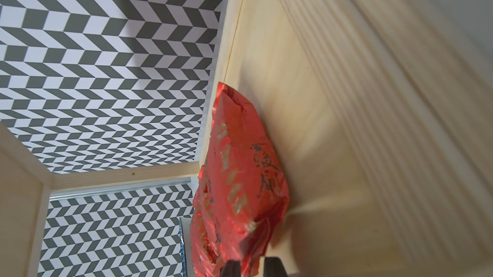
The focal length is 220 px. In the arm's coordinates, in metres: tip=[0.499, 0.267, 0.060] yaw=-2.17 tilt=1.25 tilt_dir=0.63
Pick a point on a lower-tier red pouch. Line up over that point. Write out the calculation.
Lower-tier red pouch: pixel (241, 177)
Going straight down, the gripper lands at: (240, 263)
Gap right in the image ~ -0.008 m
Gap up in the image ~ 0.033 m
Image right, in the arm's axes = (cos(yaw), sin(yaw)) = (cos(-2.17), sin(-2.17)) = (-0.564, -0.826)
Image up, in the arm's axes = (-sin(yaw), cos(yaw)) = (0.826, -0.564)
Move = gap right * image right + gap up * image up = -0.008 * (-0.564, -0.826) + 0.033 * (0.826, -0.564) = (0.032, -0.012) m
New position = tip + move = (0.499, 0.267) + (0.032, -0.012) = (0.531, 0.255) m
Length of the move = sqrt(0.032**2 + (-0.012)**2) = 0.034 m
Lined up already (within 0.02 m)? 0.034 >= 0.02, so no
